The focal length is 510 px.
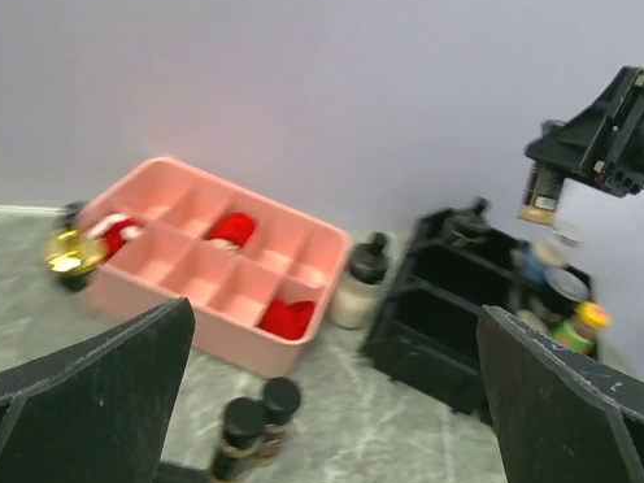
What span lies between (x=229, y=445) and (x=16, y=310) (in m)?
0.312

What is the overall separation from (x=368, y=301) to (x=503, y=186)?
1.377ft

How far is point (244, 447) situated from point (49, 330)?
0.281 meters

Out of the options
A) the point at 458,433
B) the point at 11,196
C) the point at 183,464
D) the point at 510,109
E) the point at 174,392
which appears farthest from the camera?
the point at 510,109

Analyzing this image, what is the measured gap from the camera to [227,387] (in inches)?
22.91

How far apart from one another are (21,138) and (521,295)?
0.726 m

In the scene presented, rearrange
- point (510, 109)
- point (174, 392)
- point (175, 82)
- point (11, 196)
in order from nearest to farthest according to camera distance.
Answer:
point (174, 392)
point (175, 82)
point (11, 196)
point (510, 109)

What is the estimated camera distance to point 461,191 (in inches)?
35.96

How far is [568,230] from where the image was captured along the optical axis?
78.0 centimetres

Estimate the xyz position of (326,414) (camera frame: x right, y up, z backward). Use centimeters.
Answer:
(0.6, -20.2, -58.9)

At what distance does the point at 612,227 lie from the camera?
0.888m

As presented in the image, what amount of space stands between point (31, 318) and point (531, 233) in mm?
909

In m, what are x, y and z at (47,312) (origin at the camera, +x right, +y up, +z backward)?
(-0.312, -0.081, -0.593)

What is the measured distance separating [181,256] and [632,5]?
29.94 inches

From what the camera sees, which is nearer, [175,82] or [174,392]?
[174,392]

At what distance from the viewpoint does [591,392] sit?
79mm

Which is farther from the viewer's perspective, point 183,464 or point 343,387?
point 343,387

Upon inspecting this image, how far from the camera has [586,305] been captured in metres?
0.562

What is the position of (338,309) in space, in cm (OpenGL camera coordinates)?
(2.3, -9.3, -69.1)

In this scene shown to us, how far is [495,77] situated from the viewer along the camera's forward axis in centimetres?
77.5

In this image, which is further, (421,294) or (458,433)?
(421,294)

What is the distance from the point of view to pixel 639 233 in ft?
2.759

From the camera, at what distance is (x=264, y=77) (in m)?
0.692
